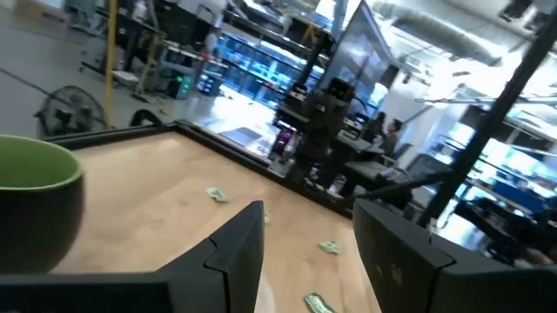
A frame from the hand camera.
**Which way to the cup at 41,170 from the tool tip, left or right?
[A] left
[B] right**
[A] left

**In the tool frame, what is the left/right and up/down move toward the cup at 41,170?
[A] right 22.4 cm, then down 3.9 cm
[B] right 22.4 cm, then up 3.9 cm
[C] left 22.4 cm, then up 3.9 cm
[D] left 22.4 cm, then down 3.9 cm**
[D] left 22.4 cm, then down 3.9 cm

